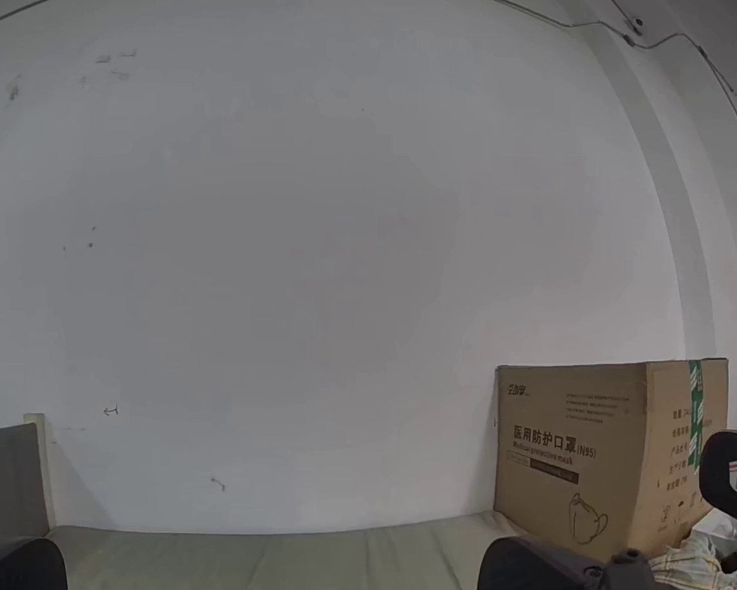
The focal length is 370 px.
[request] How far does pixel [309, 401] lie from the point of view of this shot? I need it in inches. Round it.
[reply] 41 in
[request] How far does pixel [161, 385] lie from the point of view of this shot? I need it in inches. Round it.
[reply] 36 in
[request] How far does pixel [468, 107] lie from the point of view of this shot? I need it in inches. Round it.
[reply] 56 in
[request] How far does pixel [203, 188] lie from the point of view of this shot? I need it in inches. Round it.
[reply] 43 in
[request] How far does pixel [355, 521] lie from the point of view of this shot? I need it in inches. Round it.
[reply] 39 in
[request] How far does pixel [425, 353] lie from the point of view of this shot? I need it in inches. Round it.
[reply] 46 in
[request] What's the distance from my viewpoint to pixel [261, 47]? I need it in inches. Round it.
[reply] 50 in
